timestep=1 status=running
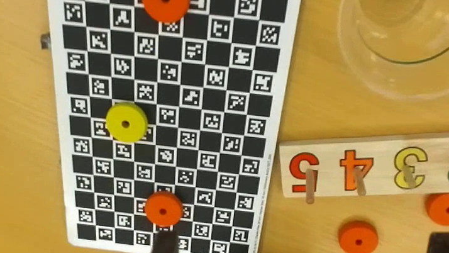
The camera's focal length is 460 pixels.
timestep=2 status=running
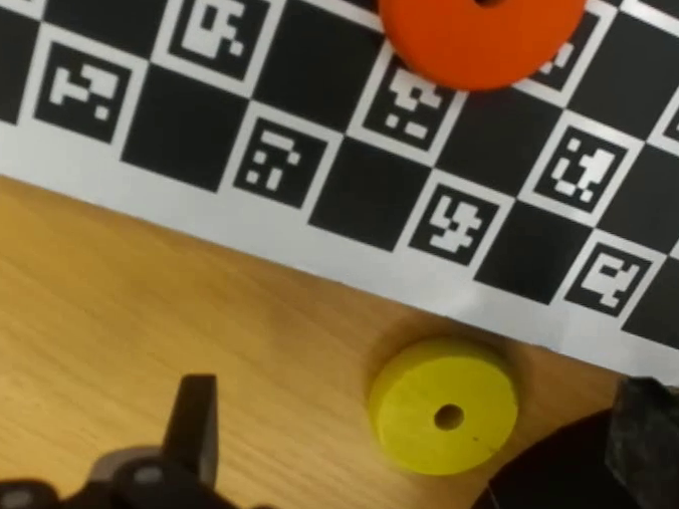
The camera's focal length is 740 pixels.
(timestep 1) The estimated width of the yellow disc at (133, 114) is 3.8 cm.
